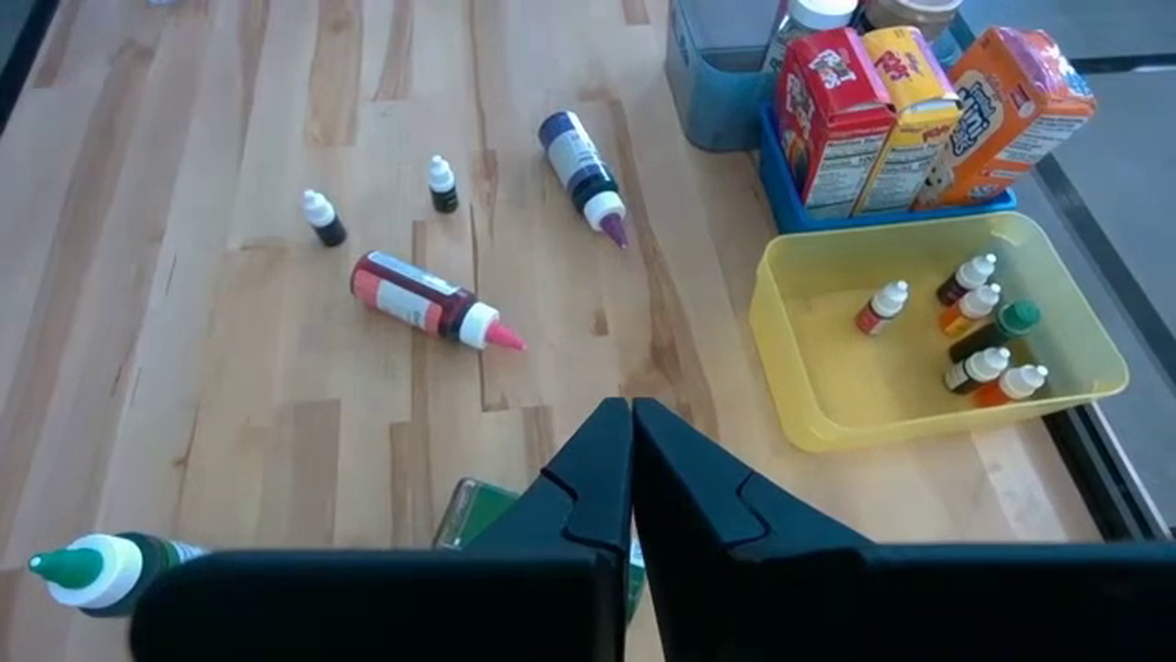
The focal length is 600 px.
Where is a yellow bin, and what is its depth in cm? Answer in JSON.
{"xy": [859, 394], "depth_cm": 38.7}
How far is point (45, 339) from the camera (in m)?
0.38
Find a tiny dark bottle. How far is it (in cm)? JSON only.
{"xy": [443, 182], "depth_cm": 41.9}
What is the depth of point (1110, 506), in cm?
34.7
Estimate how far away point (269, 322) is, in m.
0.40
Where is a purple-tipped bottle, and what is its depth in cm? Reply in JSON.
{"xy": [574, 155], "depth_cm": 43.1}
